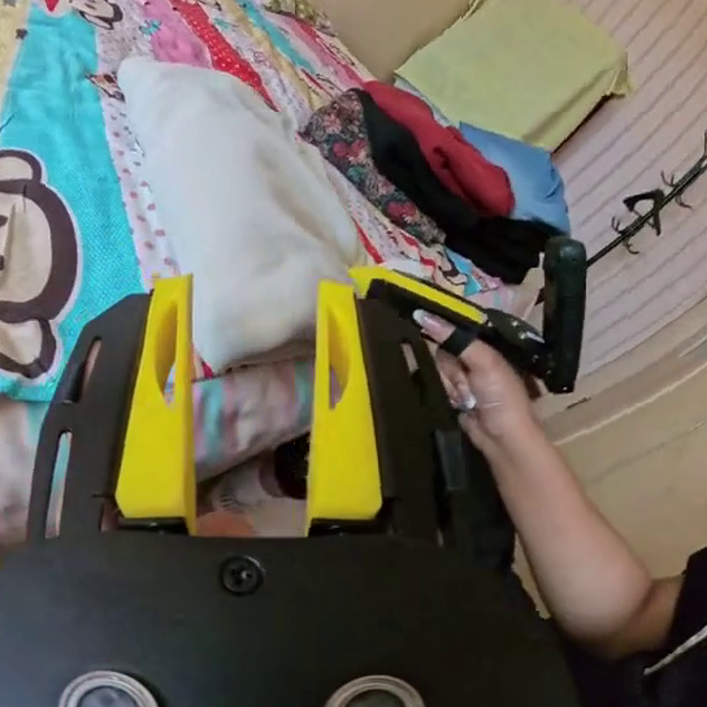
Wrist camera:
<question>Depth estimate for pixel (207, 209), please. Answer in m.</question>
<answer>0.23 m</answer>
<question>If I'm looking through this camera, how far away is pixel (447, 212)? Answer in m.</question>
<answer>0.65 m</answer>
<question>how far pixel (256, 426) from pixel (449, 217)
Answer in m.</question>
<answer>0.54 m</answer>
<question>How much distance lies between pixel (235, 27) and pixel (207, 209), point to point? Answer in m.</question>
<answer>0.90 m</answer>
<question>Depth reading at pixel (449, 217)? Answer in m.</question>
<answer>0.66 m</answer>
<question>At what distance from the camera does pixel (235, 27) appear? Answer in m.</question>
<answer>0.69 m</answer>
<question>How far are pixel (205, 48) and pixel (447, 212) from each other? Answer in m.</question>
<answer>0.56 m</answer>
